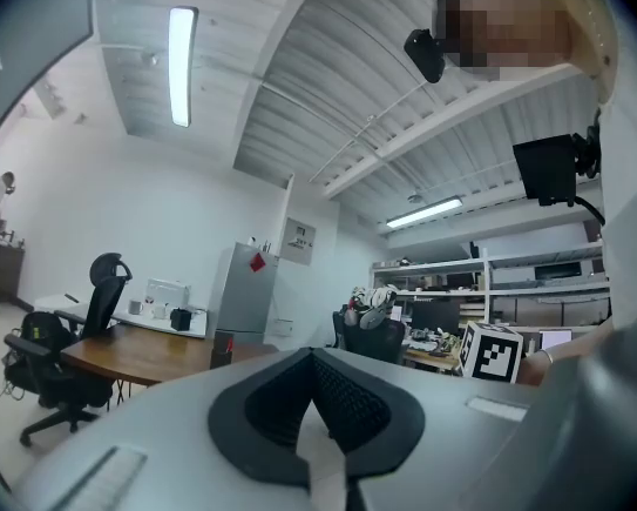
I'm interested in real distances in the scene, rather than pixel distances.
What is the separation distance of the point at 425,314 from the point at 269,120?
313.5cm

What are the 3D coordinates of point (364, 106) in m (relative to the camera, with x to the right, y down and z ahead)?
(0.480, -1.542, 1.509)

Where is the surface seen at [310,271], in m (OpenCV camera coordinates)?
(-0.120, 0.241, 2.582)

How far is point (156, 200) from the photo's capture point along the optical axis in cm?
167.8

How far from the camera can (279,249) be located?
235.3 centimetres

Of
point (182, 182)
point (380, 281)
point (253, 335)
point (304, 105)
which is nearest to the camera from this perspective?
point (304, 105)

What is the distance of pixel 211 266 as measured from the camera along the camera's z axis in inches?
78.58

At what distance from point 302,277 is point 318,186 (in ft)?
5.153

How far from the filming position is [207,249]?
1.992 m

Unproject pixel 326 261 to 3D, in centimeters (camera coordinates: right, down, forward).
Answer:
(13.0, 9.2, 277.9)

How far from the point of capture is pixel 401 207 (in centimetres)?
320.1

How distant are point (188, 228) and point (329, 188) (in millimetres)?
2155

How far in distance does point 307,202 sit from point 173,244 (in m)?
1.979

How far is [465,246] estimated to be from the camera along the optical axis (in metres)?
3.528

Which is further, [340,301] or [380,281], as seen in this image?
[380,281]

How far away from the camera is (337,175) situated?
265.6 centimetres

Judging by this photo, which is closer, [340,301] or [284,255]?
[284,255]

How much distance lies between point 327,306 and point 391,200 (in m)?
2.177

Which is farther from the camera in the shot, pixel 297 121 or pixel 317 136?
pixel 317 136

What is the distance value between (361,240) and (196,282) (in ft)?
9.853

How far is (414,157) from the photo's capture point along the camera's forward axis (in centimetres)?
202.4

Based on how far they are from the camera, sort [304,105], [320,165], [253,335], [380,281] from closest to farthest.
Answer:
[304,105] → [253,335] → [320,165] → [380,281]

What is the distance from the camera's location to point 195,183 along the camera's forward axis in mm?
1986
